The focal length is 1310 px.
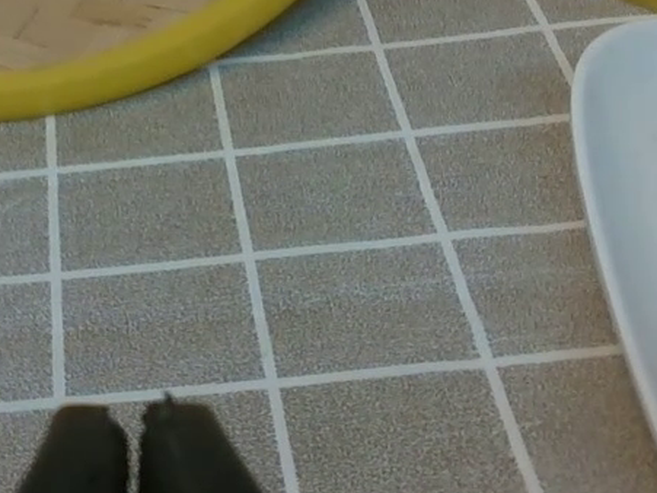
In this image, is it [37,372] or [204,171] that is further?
[204,171]

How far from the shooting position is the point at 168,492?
0.098 metres

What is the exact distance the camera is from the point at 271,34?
0.390 meters

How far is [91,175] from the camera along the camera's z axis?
1.127ft

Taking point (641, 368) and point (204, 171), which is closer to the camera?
point (641, 368)

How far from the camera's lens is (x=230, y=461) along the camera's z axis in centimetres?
10.4

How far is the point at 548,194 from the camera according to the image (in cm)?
34.6

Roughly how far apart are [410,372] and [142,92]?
0.119m

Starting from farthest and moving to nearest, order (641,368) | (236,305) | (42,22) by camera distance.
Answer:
(42,22), (236,305), (641,368)

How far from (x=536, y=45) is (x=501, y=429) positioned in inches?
5.42

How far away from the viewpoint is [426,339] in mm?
310

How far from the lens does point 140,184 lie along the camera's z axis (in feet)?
1.121

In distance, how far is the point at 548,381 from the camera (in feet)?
0.996

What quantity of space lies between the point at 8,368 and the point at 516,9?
0.193 m

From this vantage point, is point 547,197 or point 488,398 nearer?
point 488,398

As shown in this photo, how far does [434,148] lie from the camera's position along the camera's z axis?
0.357 metres

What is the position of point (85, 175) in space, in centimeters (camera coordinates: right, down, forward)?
(-6.4, -1.9, 34.3)

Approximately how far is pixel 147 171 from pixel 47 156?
0.092 feet

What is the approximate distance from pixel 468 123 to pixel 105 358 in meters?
0.124

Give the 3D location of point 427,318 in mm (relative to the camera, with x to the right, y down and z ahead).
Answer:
(22, 17, 315)

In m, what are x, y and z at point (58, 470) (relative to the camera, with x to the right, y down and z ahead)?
(-0.020, 0.017, 0.099)

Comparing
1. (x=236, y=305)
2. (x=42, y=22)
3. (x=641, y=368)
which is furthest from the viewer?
(x=42, y=22)
